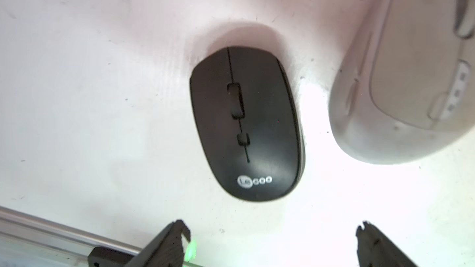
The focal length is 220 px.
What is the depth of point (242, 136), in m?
0.118
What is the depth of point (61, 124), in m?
0.160
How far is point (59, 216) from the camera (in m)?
0.220
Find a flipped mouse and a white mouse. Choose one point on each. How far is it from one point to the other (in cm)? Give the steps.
Flipped mouse: pixel (243, 106), depth ≈ 11.2 cm
White mouse: pixel (421, 79), depth ≈ 8.5 cm
Offset across the image ≈ 7.2 cm
Depth offset = 11.2 - 8.5 = 2.7 cm
Straight-line distance = √(offset across the image² + depth offset²) = √(7.2² + 2.7²) = 7.7 cm
